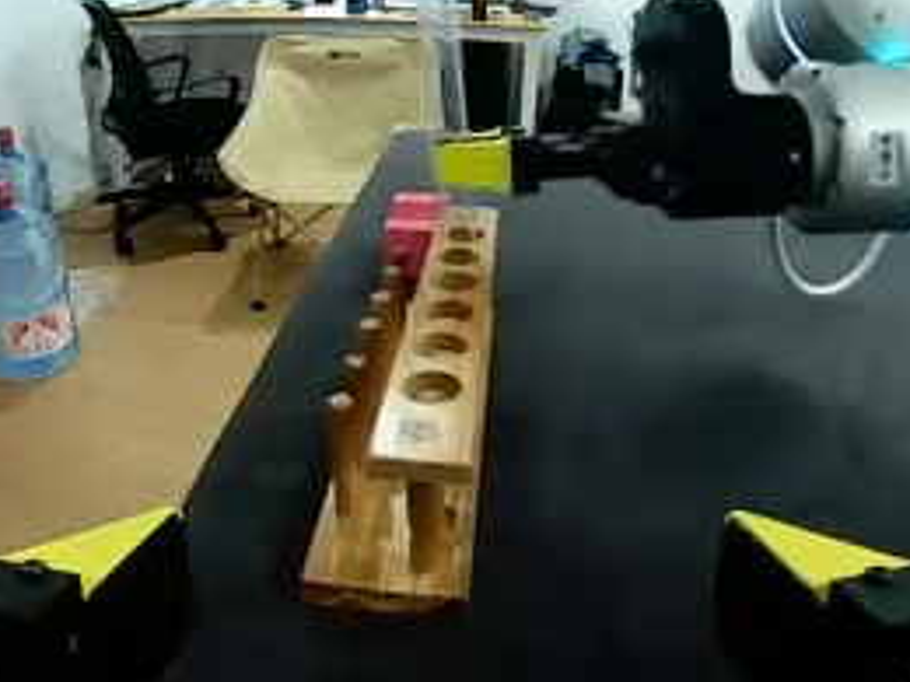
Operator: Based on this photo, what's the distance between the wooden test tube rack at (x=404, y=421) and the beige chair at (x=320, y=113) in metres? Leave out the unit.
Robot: 1.900
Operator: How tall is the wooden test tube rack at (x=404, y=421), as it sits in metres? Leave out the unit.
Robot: 0.087
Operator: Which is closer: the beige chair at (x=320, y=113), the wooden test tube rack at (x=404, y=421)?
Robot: wooden test tube rack
